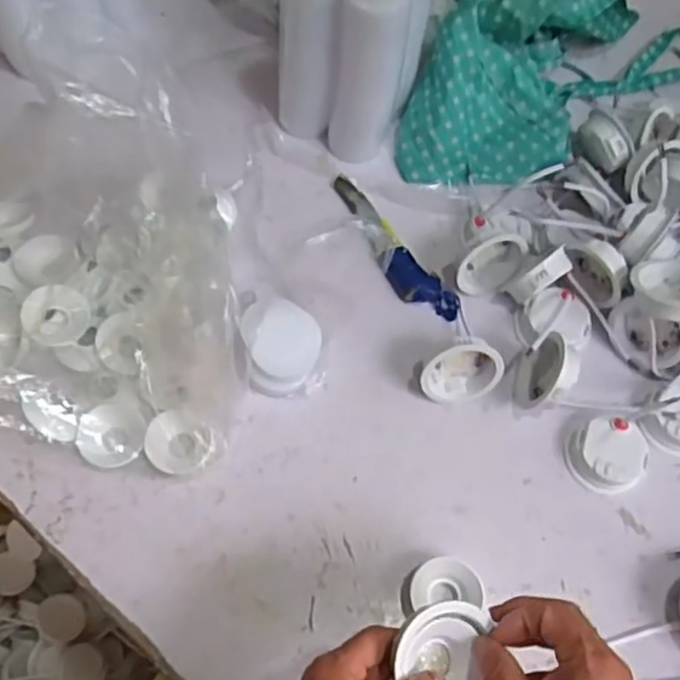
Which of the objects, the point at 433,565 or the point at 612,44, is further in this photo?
the point at 612,44

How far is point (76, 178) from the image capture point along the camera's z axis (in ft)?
2.151

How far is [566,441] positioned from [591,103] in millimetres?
411

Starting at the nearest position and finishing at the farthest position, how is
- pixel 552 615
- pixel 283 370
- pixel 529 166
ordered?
pixel 552 615, pixel 283 370, pixel 529 166

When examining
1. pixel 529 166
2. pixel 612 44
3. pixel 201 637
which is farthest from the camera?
pixel 612 44

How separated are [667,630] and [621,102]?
57.3 cm

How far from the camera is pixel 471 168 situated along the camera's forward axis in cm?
78.1

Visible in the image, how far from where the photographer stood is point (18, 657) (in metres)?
1.096

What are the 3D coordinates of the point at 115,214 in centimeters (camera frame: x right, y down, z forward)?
(-21.7, -12.1, 68.5)

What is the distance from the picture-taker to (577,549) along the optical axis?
610mm

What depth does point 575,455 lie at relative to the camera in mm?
638

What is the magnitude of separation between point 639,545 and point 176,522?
1.300 ft

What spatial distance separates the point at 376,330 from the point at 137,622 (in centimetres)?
33.2

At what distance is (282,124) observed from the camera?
78.5 cm

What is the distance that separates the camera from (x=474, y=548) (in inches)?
24.06

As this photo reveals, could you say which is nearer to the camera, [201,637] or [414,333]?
[201,637]

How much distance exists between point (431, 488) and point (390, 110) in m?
0.382

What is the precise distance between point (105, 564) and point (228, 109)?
1.708 feet

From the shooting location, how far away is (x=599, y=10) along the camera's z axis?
0.797m

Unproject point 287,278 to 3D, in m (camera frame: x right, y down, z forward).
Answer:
(-0.053, -0.061, 0.712)

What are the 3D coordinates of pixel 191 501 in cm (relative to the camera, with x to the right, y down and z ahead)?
(-12.6, 13.8, 60.2)

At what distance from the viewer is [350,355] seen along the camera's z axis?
679mm

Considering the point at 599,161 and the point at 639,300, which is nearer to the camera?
the point at 639,300
